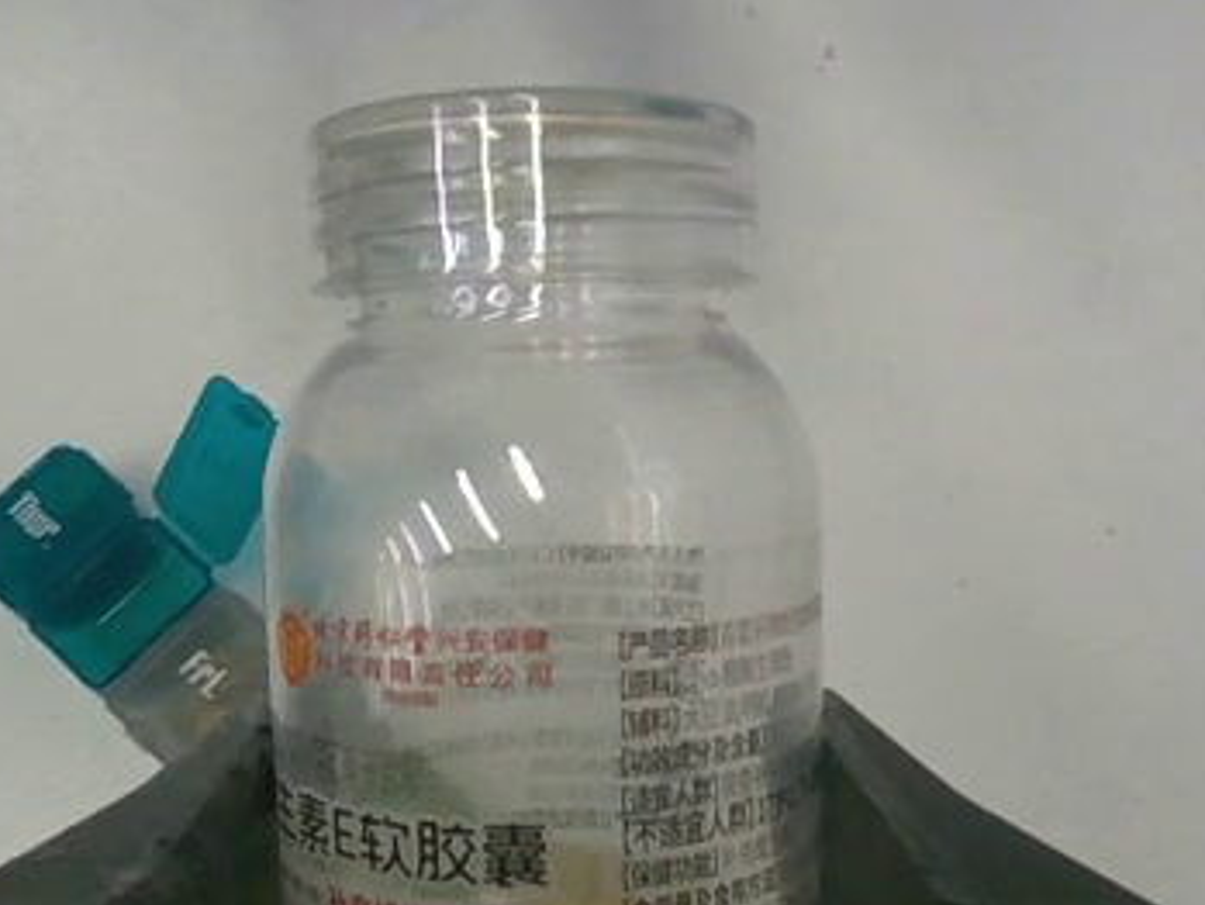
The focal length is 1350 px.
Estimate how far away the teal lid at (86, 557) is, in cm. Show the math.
Real size ≈ 3.7 cm
Edges: (25, 620), (137, 507)
Apparent size = √((137 − 25)² + (620 − 507)²) = 159 px
Distance from the camera = focal length × real size ÷ apparent size = 1350 × 3.7 ÷ 159 = 31.4 cm
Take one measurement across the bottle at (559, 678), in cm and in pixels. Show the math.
Real size ≈ 4.6 cm
Edges: (274, 678), (816, 678)
Apparent size = 816 − 274 = 542 px
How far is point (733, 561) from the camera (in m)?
0.107
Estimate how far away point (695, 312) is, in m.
0.108
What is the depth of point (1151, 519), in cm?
34.6
